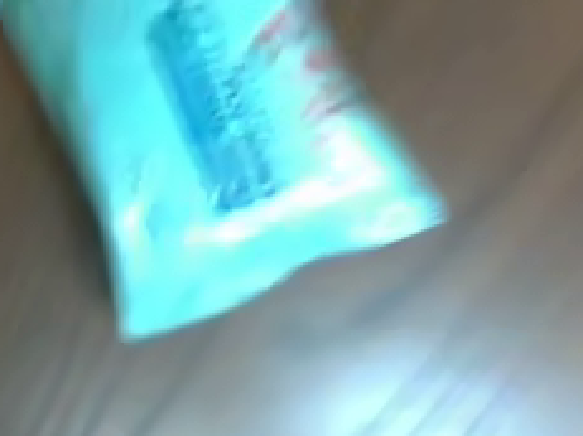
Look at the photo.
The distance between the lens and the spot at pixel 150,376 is 24cm.
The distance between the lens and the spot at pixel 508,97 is 25cm.
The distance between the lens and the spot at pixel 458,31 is 24cm.
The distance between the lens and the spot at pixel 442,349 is 26cm.
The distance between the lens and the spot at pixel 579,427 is 28cm.
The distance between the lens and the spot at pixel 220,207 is 20cm.
